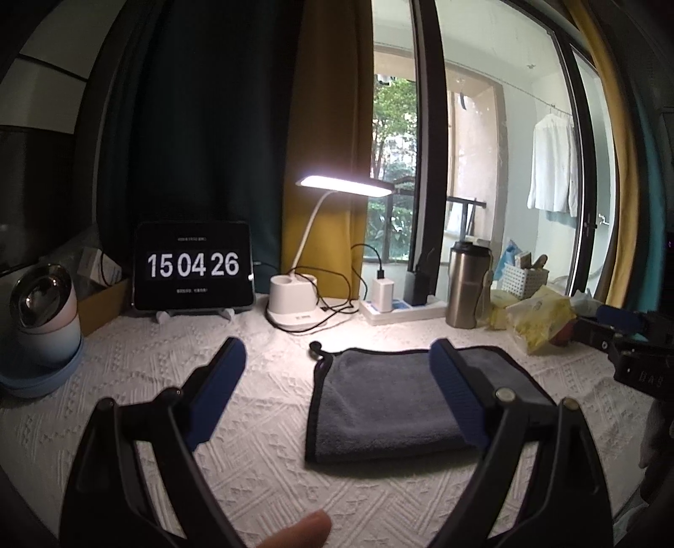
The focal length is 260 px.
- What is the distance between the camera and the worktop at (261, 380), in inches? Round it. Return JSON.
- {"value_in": 12}
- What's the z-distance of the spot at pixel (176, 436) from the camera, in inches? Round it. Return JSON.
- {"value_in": 2}
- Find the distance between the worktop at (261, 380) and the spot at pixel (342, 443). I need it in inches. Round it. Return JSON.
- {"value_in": 6}
